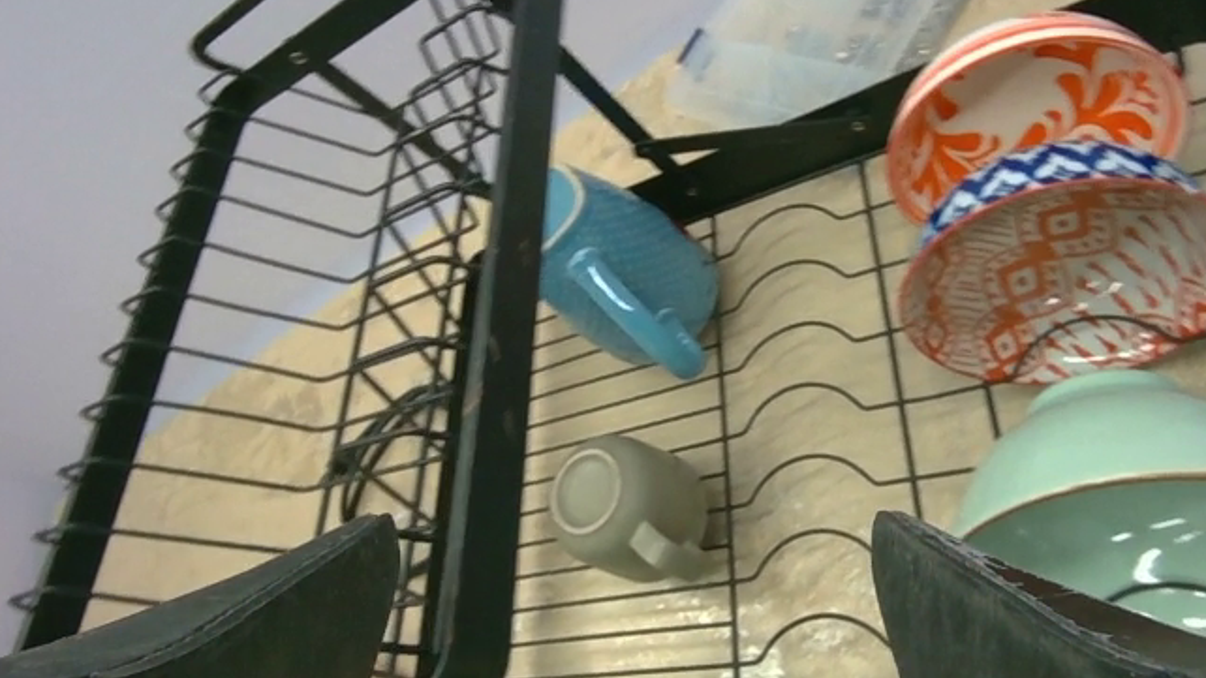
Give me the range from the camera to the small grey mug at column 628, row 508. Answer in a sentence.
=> In this image, the depth of the small grey mug at column 628, row 508 is roughly 0.361 metres.
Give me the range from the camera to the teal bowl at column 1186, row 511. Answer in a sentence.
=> In this image, the depth of the teal bowl at column 1186, row 511 is roughly 0.274 metres.
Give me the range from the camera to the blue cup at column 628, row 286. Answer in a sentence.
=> In this image, the depth of the blue cup at column 628, row 286 is roughly 0.399 metres.
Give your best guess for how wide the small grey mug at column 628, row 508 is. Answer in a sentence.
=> To fit around the small grey mug at column 628, row 508, the fingers should spread 0.073 metres.
